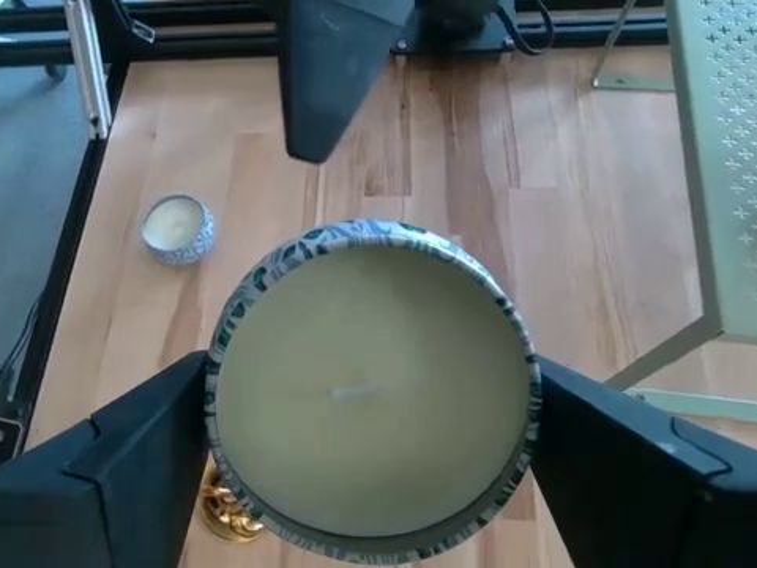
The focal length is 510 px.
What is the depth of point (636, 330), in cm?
41.0
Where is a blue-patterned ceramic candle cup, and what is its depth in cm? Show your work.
Location: (374, 384)
Endpoints: (206, 380), (540, 402)
Size in the image = √((540 − 206)² + (402 − 380)²) = 335 px
True size ≈ 5.9 cm
Distance from the camera = focal length × true size / size in the image = 510 × 5.9 / 335 = 9.0 cm
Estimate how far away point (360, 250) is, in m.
0.087
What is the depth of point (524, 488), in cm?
37.3
